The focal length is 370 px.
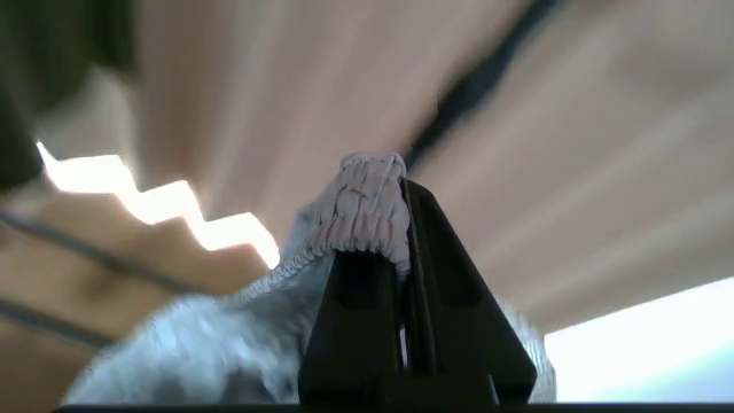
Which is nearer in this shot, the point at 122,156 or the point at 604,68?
the point at 604,68

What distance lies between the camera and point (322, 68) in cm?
52.4

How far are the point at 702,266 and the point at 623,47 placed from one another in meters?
0.44

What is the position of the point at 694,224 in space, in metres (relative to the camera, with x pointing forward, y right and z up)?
(0.609, 0.548, -0.029)

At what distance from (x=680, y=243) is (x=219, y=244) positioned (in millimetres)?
923

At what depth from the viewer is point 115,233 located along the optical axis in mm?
780

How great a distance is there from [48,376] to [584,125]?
1.00 meters

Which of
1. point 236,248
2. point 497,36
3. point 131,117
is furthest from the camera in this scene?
point 236,248

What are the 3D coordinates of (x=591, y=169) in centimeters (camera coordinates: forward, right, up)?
(64.0, 39.3, 6.5)

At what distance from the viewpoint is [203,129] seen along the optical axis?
2.141ft

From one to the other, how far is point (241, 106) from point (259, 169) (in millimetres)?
148

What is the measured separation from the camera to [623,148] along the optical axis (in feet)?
1.95

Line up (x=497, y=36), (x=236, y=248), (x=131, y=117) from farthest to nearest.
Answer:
(x=236, y=248) > (x=131, y=117) > (x=497, y=36)

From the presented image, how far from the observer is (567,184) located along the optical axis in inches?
26.62

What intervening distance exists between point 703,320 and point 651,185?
12.00 inches

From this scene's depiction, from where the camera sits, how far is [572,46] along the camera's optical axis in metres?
0.47

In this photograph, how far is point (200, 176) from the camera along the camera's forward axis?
757mm

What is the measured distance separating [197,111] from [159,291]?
1.312ft

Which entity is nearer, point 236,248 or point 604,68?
point 604,68

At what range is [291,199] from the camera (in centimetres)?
78.3

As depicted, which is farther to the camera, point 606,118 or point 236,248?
point 236,248

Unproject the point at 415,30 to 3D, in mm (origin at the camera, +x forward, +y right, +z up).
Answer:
(469, 64, 224)

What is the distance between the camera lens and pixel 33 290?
2.227 feet
